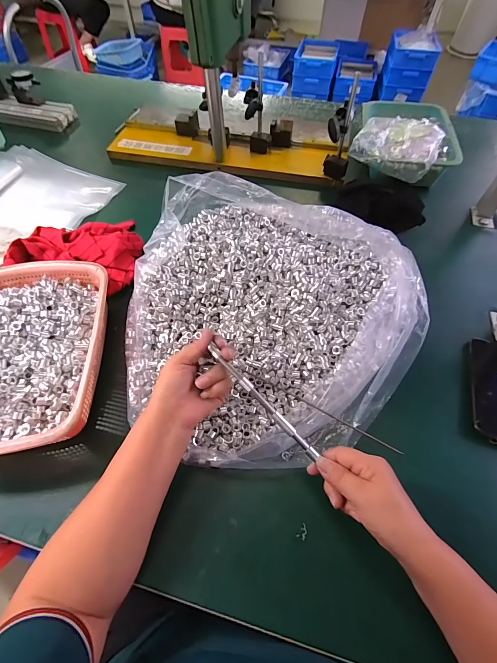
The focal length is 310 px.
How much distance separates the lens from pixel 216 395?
14.93 inches

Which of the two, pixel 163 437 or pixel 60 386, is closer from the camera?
pixel 163 437

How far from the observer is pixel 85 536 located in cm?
30.6

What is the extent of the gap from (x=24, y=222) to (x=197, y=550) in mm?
713

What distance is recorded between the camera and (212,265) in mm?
528

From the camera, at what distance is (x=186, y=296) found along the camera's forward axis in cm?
51.3

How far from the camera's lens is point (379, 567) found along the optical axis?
1.154 ft

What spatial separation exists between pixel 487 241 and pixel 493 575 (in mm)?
557

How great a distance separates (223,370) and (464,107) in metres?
2.071

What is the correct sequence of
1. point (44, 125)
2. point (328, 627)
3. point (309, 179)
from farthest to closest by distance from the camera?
1. point (44, 125)
2. point (309, 179)
3. point (328, 627)

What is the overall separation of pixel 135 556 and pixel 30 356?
30.9 centimetres

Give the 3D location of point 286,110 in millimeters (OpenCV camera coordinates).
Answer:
(110, -645, 914)

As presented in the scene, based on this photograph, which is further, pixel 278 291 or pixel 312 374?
pixel 278 291

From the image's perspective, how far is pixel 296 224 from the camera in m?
0.570

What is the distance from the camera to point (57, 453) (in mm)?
430

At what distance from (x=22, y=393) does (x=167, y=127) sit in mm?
739

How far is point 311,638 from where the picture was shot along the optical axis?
0.323m

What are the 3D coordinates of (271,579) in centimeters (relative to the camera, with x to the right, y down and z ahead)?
(2.6, 27.7, 34.8)

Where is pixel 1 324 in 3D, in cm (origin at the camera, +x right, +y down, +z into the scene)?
(-37.1, -1.0, 47.0)

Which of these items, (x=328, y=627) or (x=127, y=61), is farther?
(x=127, y=61)

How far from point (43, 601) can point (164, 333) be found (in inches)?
12.56

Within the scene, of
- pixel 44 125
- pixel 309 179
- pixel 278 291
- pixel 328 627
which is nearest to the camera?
pixel 328 627

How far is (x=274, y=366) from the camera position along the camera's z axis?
0.458 meters
